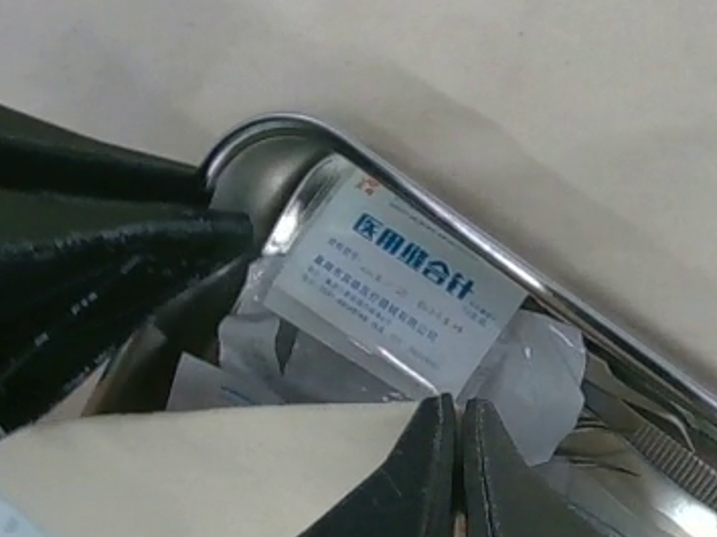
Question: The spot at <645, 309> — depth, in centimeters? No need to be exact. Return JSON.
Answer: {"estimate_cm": 22}

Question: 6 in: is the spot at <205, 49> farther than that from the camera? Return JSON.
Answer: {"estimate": true}

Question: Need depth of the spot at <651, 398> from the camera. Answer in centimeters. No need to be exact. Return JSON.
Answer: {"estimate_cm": 22}

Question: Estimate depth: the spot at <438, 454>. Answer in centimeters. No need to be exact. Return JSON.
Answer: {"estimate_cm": 11}

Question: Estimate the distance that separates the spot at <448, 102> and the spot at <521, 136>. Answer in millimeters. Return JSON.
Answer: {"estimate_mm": 24}

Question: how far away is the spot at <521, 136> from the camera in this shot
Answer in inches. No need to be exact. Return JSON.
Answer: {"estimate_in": 9}

